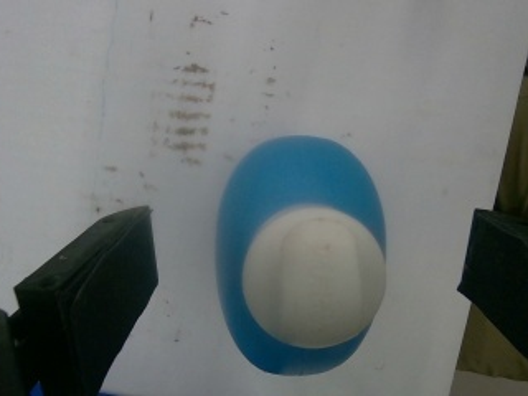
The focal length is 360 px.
* **breadth of the white cap (inches):** 1.2
